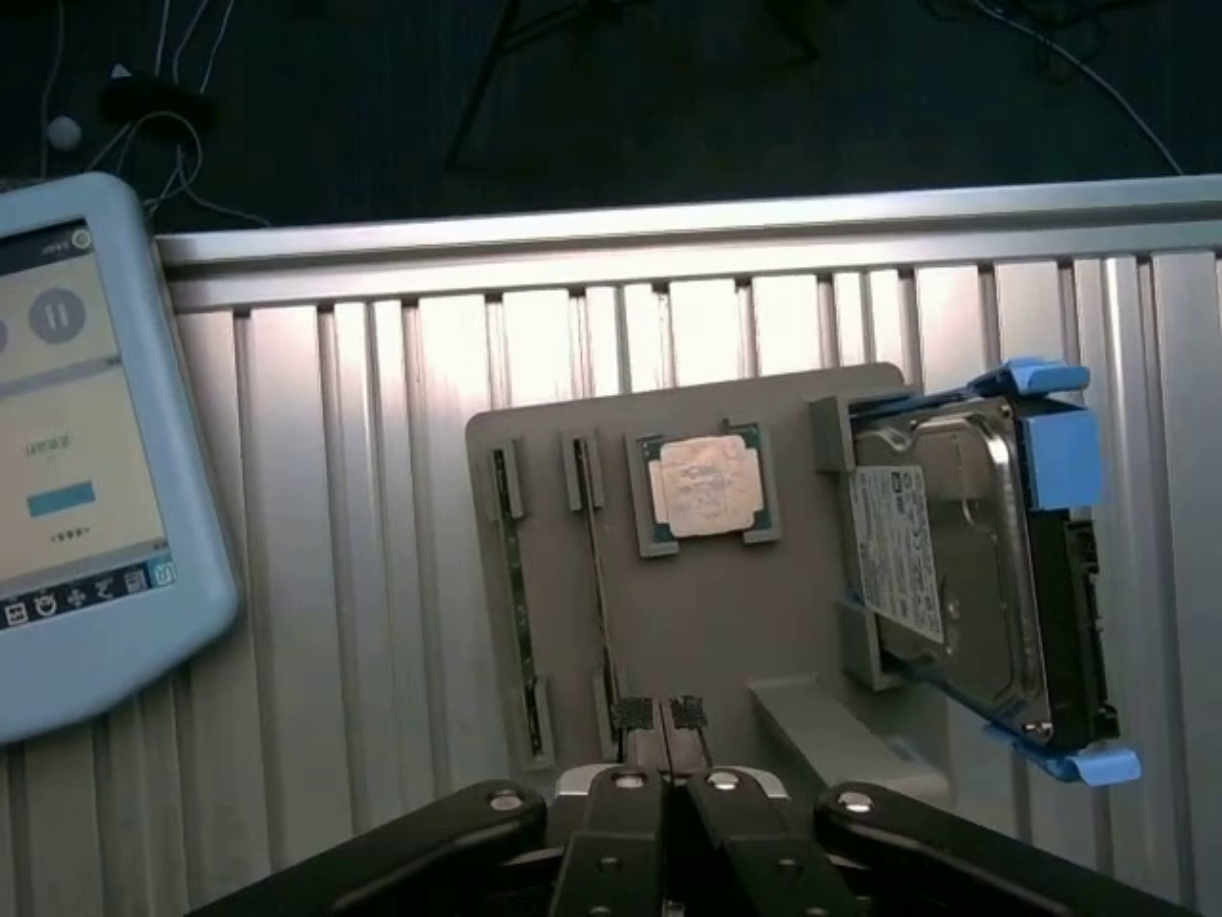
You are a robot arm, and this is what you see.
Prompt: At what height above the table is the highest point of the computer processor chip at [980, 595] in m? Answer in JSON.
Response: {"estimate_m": 0.155}

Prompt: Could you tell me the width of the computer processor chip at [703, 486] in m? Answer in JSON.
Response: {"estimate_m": 0.050}

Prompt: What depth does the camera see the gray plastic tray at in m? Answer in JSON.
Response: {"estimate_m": 0.350}

